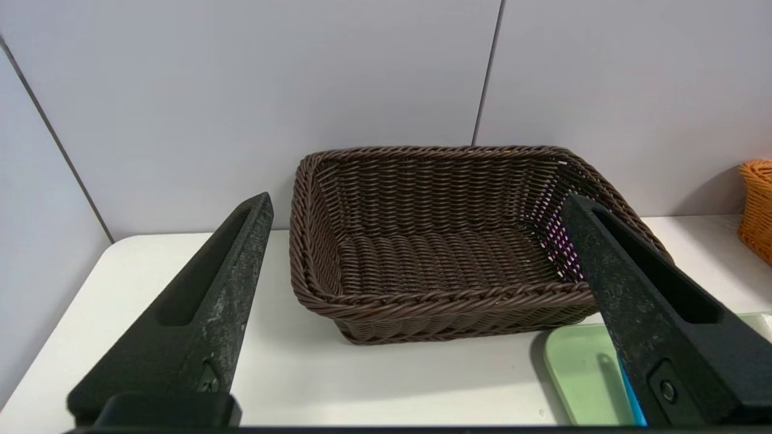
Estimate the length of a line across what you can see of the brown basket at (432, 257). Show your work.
Actual span ≈ 18.8 cm
Opposite edges: (472, 147), (483, 335)
Apparent span = √((483 − 472)² + (335 − 147)²) = 188 px
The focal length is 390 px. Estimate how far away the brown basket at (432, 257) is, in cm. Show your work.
Depth = focal length × actual span / apparent span = 390 × 18.8 / 188 = 39.0 cm
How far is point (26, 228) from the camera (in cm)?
33.5
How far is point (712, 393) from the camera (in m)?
0.065
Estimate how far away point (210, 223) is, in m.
0.451
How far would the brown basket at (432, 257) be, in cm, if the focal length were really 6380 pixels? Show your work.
Depth = focal length × actual span / apparent span = 6380 × 18.8 / 188 = 638.0 cm
